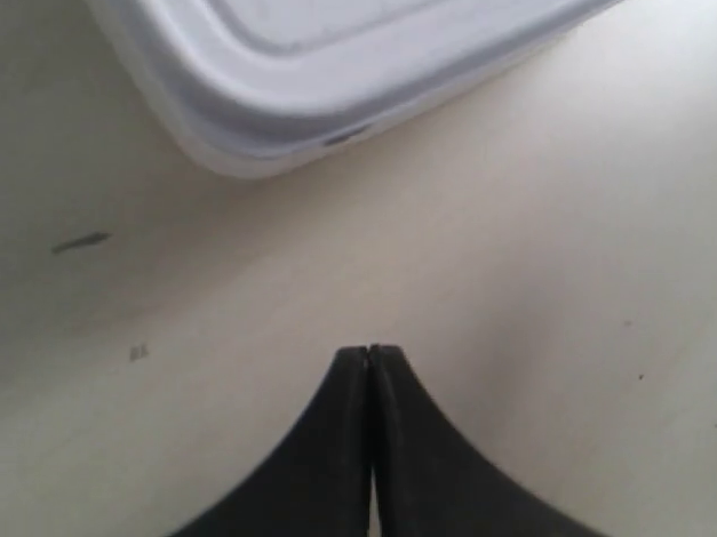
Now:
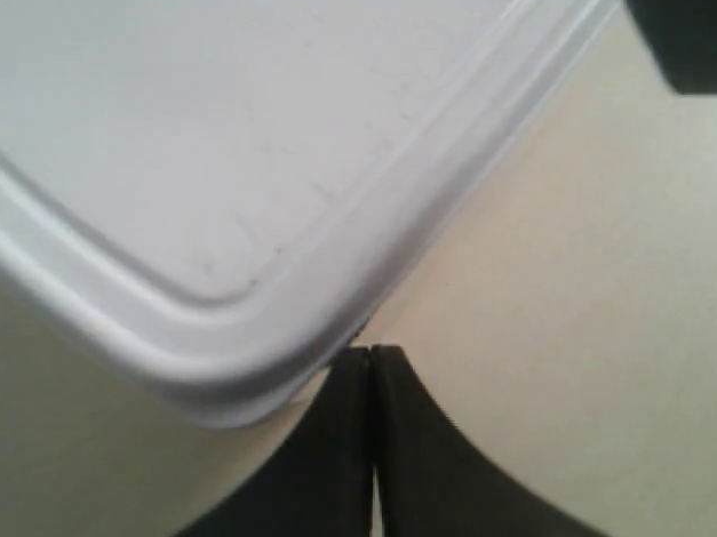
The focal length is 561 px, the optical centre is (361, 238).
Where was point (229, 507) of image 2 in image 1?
on the gripper
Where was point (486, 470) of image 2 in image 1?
on the gripper
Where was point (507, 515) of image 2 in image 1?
on the gripper
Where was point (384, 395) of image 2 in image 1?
on the gripper
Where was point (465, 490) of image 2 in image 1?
on the gripper
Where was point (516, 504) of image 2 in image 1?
on the gripper
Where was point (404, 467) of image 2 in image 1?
on the gripper
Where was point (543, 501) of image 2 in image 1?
on the gripper
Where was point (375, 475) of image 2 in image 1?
on the gripper
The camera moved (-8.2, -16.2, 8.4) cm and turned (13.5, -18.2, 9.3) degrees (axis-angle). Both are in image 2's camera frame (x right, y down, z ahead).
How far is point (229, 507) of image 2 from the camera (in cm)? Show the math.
In image 1: it moves with the camera, so can't triangulate
Estimated depth: about 6.4 cm
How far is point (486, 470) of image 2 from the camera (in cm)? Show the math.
In image 1: it moves with the camera, so can't triangulate
Estimated depth: about 7.2 cm
